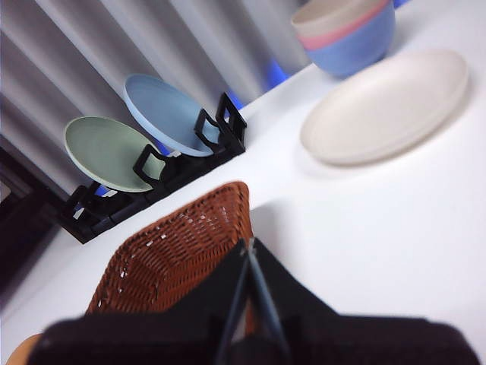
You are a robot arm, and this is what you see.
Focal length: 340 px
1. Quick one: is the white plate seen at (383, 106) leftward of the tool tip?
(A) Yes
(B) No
(B) No
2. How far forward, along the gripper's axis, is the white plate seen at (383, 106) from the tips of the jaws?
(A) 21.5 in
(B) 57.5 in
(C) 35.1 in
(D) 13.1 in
(D) 13.1 in
